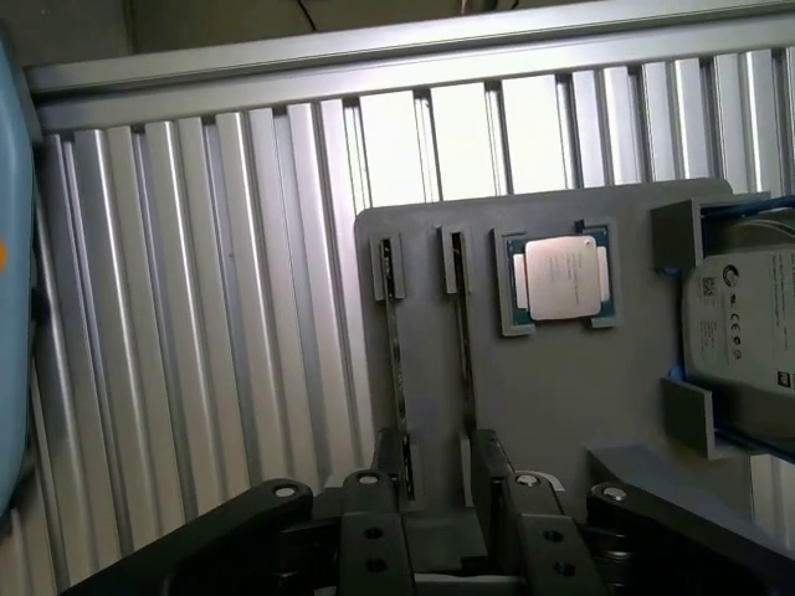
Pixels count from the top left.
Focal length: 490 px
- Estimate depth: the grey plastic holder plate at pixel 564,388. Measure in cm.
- 26.9 cm
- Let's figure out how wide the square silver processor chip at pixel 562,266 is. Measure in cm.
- 3.8 cm
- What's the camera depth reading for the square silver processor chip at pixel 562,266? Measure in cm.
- 25.3 cm
